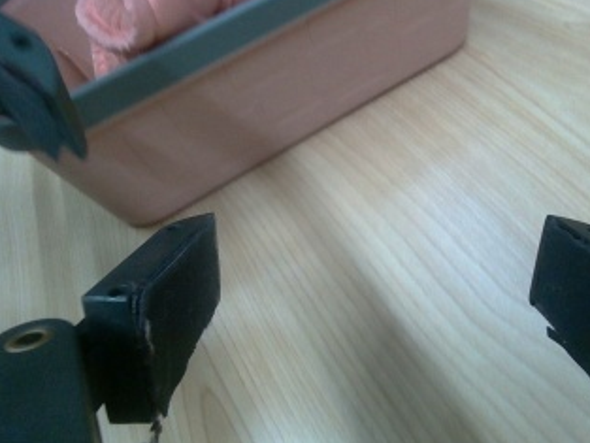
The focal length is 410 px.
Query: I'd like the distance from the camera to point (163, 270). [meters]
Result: 0.072 meters.
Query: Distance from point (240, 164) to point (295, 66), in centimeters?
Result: 6.2 centimeters.
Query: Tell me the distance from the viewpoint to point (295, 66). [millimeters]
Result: 201 millimeters.
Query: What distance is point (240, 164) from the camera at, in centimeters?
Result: 23.3 centimeters.
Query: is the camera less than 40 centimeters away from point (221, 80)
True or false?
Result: True.
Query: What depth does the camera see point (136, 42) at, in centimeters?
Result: 17.0 centimeters.
